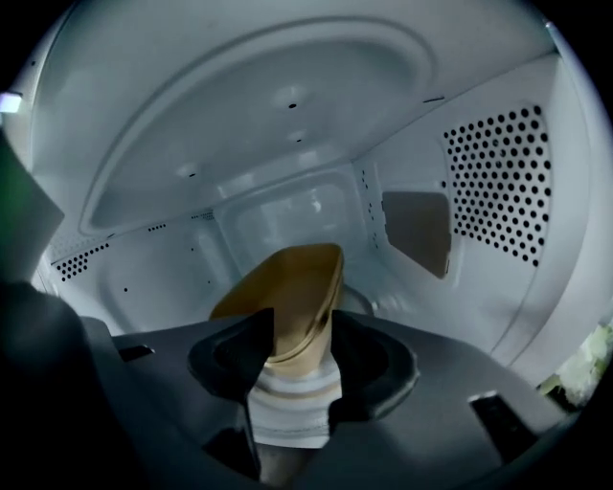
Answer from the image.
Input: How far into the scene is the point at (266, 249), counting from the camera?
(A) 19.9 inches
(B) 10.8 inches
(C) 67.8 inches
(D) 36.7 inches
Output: B
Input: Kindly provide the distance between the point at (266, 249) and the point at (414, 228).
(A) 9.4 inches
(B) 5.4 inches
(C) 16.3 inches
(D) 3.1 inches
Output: A
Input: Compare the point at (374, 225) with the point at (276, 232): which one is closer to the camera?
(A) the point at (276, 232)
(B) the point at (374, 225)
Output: B
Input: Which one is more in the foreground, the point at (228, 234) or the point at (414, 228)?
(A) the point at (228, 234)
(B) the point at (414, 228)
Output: B
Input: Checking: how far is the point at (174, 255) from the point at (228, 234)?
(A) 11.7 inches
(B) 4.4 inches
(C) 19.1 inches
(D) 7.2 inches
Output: B
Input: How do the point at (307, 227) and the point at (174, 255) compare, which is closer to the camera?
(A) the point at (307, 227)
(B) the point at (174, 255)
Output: B
